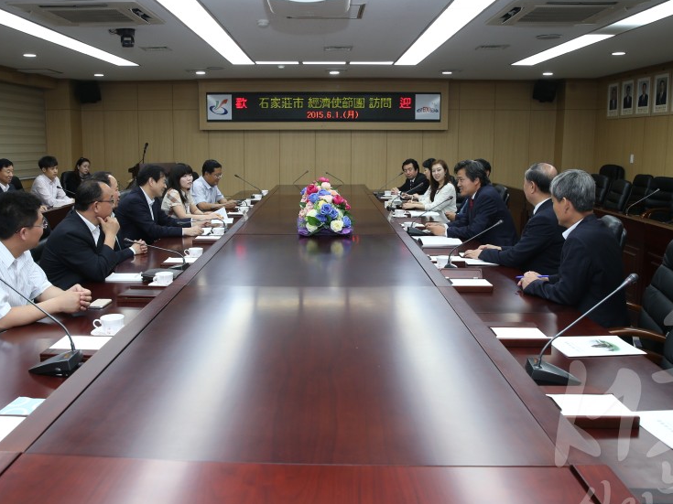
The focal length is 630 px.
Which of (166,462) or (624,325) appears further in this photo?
(624,325)

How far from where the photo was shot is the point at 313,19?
4.98 m

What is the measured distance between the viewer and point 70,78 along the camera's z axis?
8764mm

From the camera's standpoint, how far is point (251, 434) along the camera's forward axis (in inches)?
45.6

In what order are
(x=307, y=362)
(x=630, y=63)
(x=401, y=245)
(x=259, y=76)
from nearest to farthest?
(x=307, y=362) < (x=401, y=245) < (x=630, y=63) < (x=259, y=76)

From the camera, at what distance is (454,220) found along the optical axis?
515 cm

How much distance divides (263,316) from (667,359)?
4.40 feet

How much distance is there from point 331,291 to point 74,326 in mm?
913

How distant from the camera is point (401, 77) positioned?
914cm

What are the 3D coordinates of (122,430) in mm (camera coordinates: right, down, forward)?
(-403, 335, 1163)

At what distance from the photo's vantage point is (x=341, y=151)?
979cm

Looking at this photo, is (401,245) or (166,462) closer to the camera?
(166,462)

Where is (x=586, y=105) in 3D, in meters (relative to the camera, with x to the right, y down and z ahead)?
(3.68, -2.17, 9.44)

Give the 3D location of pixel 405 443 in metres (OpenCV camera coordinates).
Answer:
(0.12, 0.34, 1.14)

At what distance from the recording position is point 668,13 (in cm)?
474

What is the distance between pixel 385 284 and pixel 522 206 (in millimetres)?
5785

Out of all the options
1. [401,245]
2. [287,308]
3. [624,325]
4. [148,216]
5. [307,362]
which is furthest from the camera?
[148,216]

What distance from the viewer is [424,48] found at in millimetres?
6468

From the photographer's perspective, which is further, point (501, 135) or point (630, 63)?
point (501, 135)

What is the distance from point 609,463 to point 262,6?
13.4 feet

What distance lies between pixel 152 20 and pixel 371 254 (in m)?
3.04

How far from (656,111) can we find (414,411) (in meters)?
7.83

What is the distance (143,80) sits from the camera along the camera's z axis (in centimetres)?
932
